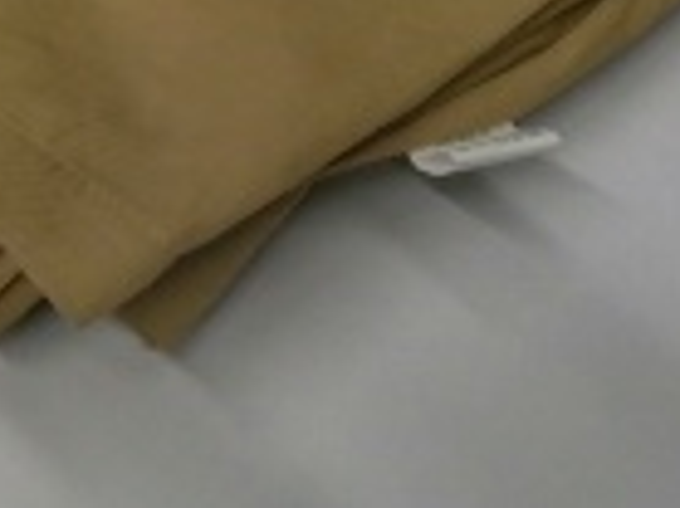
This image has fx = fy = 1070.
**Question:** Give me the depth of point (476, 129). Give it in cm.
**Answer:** 22.7

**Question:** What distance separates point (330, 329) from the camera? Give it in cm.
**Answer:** 22.3

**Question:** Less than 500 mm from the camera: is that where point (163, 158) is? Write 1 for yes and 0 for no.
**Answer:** 1

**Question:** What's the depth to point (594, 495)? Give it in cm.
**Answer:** 20.4

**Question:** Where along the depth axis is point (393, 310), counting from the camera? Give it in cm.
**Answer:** 22.5

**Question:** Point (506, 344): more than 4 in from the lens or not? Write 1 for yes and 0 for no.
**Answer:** 1

